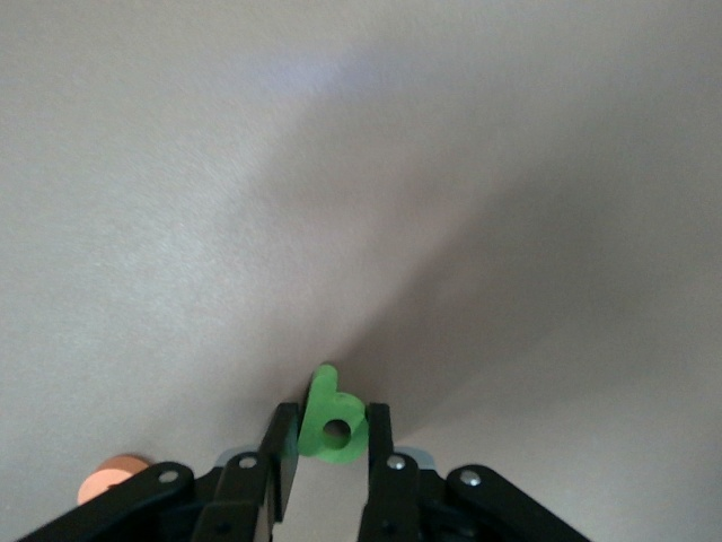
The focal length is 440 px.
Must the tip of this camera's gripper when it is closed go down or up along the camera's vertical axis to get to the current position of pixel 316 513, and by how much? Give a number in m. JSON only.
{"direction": "down", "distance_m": 0.034}

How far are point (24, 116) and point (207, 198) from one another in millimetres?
64

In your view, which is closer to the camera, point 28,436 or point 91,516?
point 91,516

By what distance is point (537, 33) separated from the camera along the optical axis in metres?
0.143

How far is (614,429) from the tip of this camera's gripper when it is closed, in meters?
0.108

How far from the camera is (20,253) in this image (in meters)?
0.150

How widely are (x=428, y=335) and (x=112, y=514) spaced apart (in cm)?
10.6

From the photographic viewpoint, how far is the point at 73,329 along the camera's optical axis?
15.5 cm

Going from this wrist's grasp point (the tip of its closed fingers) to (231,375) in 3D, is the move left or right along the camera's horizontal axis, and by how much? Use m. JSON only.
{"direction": "left", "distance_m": 0.038}

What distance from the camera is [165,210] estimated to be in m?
0.149

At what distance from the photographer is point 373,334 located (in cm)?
15.9

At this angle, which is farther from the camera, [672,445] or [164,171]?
[672,445]

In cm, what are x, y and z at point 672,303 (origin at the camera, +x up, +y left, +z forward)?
(-1.1, -11.4, 16.0)

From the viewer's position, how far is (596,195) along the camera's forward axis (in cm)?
15.3

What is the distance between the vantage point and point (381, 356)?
6.30 inches

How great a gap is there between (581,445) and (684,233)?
0.289 ft

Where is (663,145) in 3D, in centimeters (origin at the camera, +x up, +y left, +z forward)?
(4.4, -10.4, 15.1)

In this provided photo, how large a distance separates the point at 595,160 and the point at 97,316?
0.603 ft

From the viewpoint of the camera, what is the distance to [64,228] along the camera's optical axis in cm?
14.9

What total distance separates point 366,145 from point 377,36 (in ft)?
0.114

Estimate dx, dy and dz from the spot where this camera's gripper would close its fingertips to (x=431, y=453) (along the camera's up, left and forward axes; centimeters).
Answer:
(-1.0, -3.7, 0.3)

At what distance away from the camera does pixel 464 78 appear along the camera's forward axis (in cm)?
14.5

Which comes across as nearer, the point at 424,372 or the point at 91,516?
the point at 91,516

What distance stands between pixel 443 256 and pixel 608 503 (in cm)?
12.2

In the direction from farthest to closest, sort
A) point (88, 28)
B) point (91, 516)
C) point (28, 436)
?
point (28, 436)
point (88, 28)
point (91, 516)

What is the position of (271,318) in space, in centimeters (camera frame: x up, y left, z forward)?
(-1.7, 3.3, 15.7)

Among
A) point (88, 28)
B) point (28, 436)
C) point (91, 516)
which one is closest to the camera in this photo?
point (91, 516)
